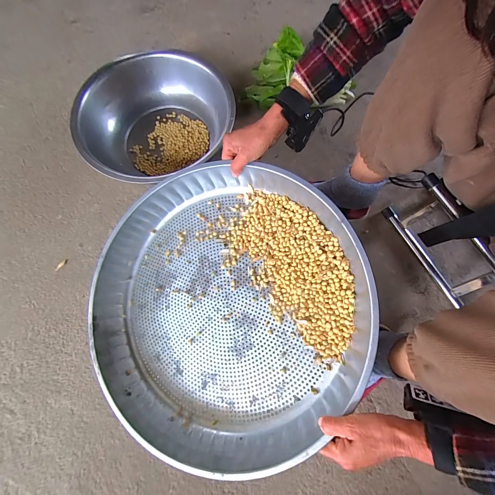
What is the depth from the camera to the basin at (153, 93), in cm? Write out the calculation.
Opposite edges: (69, 117), (235, 117)
Physical size parallel to the image plane ~ 40.8 cm
Apparent size = 235 - 69 = 166 px
Focal length ~ 250 px
Distance = focal length * physical size / apparent size = 250 * 40.8 / 166 = 61.4 cm
